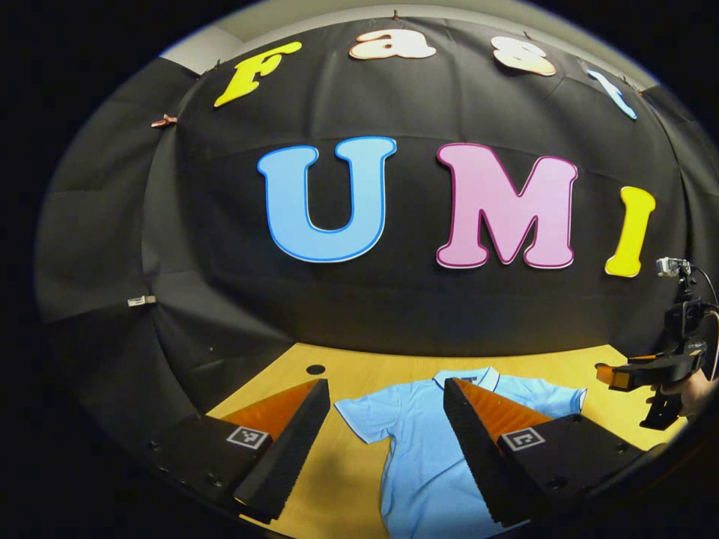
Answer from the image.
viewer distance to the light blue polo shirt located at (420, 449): 29.6 cm
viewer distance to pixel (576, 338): 47.2 cm
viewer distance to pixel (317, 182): 50.1 cm
